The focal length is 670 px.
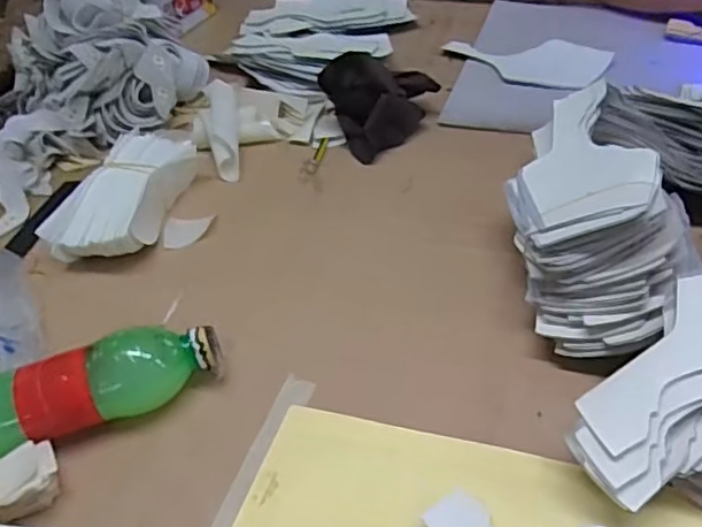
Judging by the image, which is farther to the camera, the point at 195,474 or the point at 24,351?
the point at 24,351

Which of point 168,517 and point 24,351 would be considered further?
point 24,351

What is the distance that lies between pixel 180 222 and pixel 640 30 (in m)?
0.573

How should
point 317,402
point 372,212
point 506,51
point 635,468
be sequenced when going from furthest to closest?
1. point 506,51
2. point 372,212
3. point 317,402
4. point 635,468

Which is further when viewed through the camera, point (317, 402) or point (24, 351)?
point (24, 351)

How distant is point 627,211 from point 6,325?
449mm

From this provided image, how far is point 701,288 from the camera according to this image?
39.0 centimetres

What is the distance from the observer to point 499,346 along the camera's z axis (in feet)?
1.598

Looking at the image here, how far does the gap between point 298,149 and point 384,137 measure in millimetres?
92

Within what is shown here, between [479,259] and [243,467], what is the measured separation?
0.251m

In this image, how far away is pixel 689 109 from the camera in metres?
0.542

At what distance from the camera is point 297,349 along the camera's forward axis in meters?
0.506

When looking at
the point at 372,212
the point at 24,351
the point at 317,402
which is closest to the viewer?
the point at 317,402

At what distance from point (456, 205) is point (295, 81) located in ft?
0.832

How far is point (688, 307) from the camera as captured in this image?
0.385 meters

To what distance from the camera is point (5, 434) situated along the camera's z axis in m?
0.443

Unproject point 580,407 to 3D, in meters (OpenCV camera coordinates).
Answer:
(0.129, 0.081, 0.372)

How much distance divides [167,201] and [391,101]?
0.771 ft

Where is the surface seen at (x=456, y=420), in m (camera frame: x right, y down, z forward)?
(0.071, 0.105, 0.447)

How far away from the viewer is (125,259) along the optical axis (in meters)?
0.599

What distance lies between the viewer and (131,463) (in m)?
0.453

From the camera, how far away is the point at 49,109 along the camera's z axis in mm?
696

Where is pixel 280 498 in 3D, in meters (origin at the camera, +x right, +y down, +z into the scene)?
(-0.044, 0.148, 0.424)
